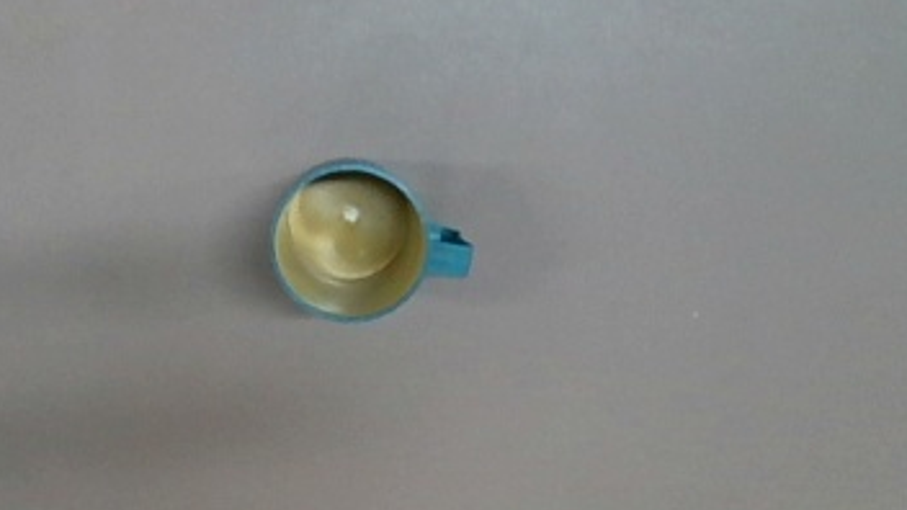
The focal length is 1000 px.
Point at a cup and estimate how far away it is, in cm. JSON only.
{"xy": [356, 245], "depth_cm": 60.1}
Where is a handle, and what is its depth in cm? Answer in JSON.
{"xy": [449, 251], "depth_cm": 58.7}
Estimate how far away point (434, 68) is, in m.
0.59
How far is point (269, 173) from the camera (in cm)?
60.4
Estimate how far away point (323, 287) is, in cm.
59.5
